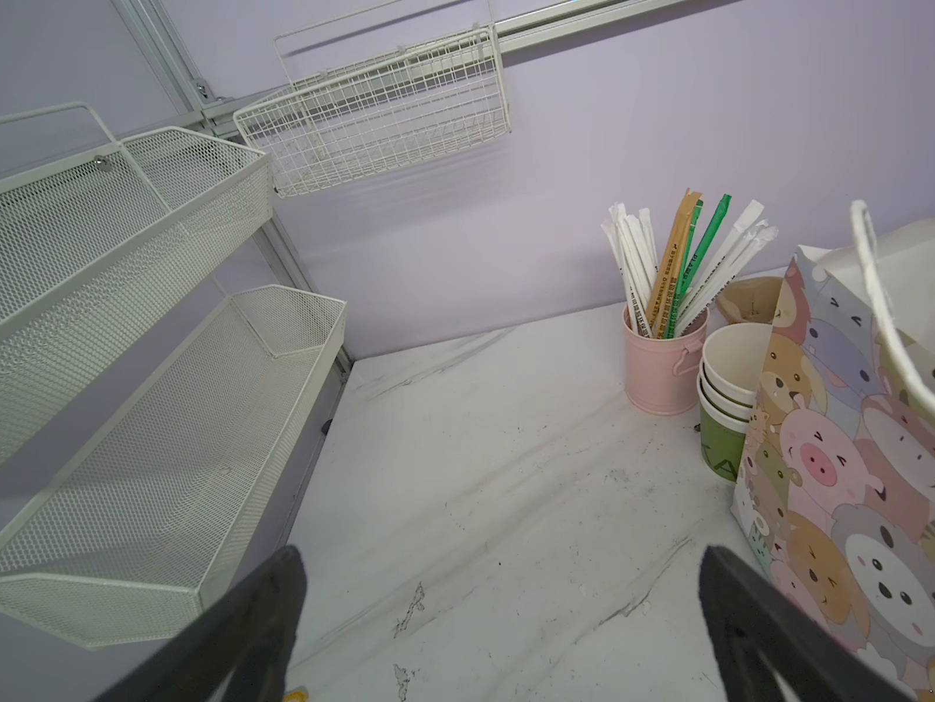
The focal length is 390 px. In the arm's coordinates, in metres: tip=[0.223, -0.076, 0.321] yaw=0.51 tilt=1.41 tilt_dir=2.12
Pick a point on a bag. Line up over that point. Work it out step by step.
Bag: pixel (927, 487)
Going straight down, the gripper lands: below the image
Error right in the image ≈ 0.172 m
Error up in the image ≈ 0.059 m
Image right, in the arm's axes = (cos(yaw), sin(yaw)) = (cos(0.51), sin(0.51)) = (0.873, 0.488)
Image up, in the arm's axes = (-sin(yaw), cos(yaw)) = (-0.488, 0.873)
Move = error right × image right + error up × image up = 0.172 × (0.873, 0.488) + 0.059 × (-0.488, 0.873) = (0.121, 0.135) m
Target = tip + move = (0.223, -0.076) + (0.121, 0.135) = (0.344, 0.059) m
Length of the move = √(0.121² + 0.135²) = 0.181 m
Already lined up (within 0.02 m)? 0.181 ≥ 0.02, so no
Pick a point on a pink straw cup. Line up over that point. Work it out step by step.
Pink straw cup: pixel (659, 365)
Going straight down, the gripper lands: below the image
Error right in the image ≈ 0.134 m
Error up in the image ≈ 0.301 m
Image right, in the arm's axes = (cos(yaw), sin(yaw)) = (cos(0.51), sin(0.51)) = (0.873, 0.488)
Image up, in the arm's axes = (-sin(yaw), cos(yaw)) = (-0.488, 0.873)
Move = error right × image right + error up × image up = 0.134 × (0.873, 0.488) + 0.301 × (-0.488, 0.873) = (-0.030, 0.328) m
Target = tip + move = (0.223, -0.076) + (-0.030, 0.328) = (0.193, 0.252) m
Length of the move = √((-0.030)² + 0.328²) = 0.329 m
Already lined up (within 0.02 m)? 0.329 ≥ 0.02, so no
